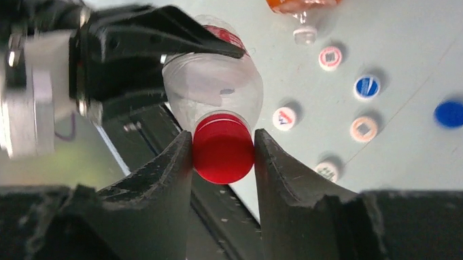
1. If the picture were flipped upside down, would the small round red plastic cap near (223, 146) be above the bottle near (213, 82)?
yes
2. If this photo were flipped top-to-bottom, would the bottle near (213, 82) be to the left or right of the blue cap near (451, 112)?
left
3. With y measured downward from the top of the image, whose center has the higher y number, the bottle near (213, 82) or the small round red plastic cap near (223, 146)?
the small round red plastic cap
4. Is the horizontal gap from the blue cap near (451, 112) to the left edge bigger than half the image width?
yes
